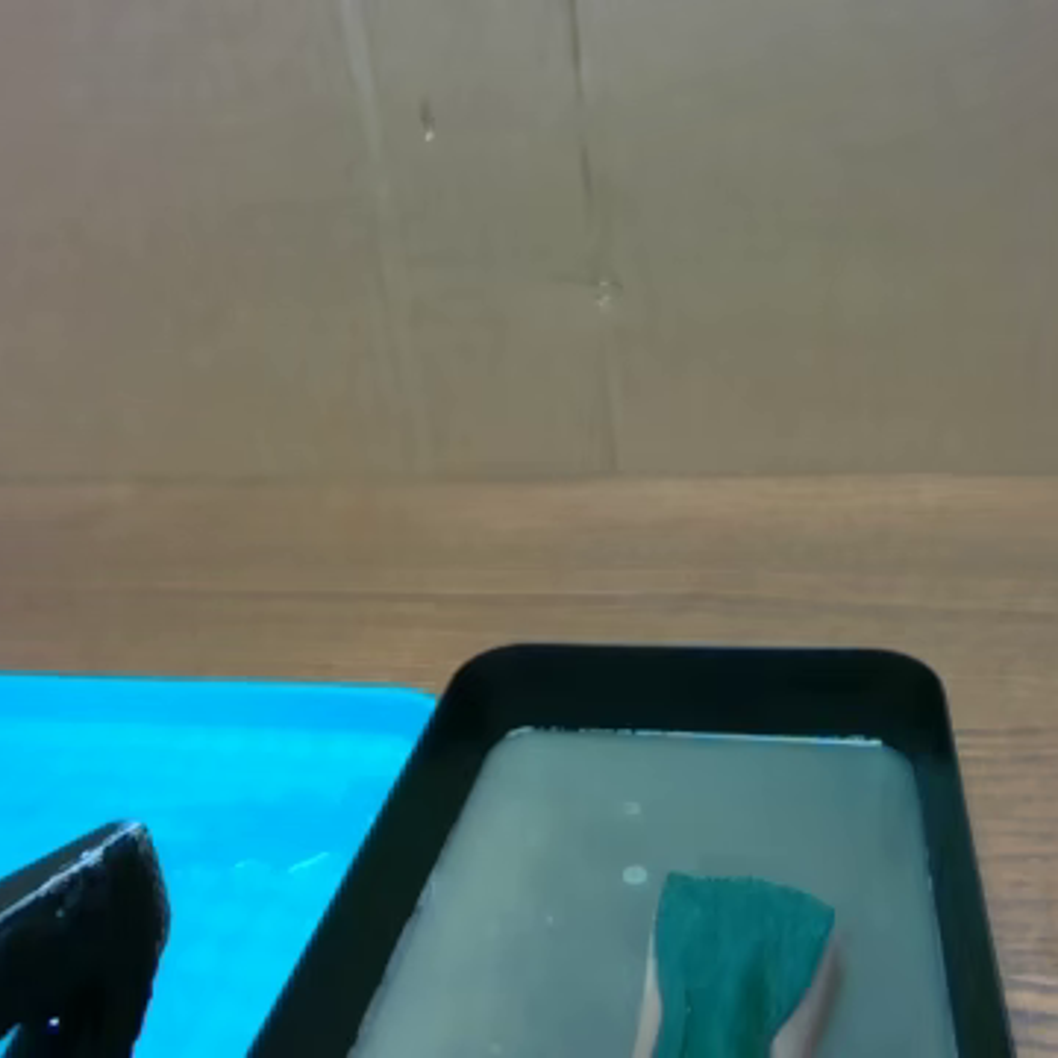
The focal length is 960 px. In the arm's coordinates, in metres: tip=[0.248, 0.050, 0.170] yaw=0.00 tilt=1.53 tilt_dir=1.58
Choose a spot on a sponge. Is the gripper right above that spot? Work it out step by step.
Sponge: at (745, 953)
Spot straight below the gripper: below the image
Error right in the image: about 0.021 m
Error up in the image: about 0.128 m
Image right, in the arm's axes = (cos(yaw), sin(yaw)) = (cos(0.00), sin(0.00)) = (1.000, 0.000)
Image up, in the arm's axes = (-sin(yaw), cos(yaw)) = (0.000, 1.000)
Move = error right * image right + error up * image up = 0.021 * (1.000, 0.000) + 0.128 * (0.000, 1.000) = (0.021, 0.128) m
New position = tip + move = (0.248, 0.050) + (0.021, 0.128) = (0.269, 0.178) m
Distance to move = sqrt(0.021^2 + 0.128^2) = 0.130 m
Lined up (within 0.02 m)? 0.130 >= 0.02, so no
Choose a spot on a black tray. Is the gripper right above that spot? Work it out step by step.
Black tray: at (574, 689)
Spot straight below the gripper: below the image
Error right in the image: about -0.035 m
Error up in the image: about 0.254 m
Image right, in the arm's axes = (cos(yaw), sin(yaw)) = (cos(0.00), sin(0.00)) = (1.000, 0.000)
Image up, in the arm's axes = (-sin(yaw), cos(yaw)) = (0.000, 1.000)
Move = error right * image right + error up * image up = -0.035 * (1.000, 0.000) + 0.254 * (0.000, 1.000) = (-0.035, 0.254) m
New position = tip + move = (0.248, 0.050) + (-0.035, 0.254) = (0.213, 0.304) m
Distance to move = sqrt((-0.035)^2 + 0.254^2) = 0.256 m
Lined up (within 0.02 m)? 0.256 >= 0.02, so no
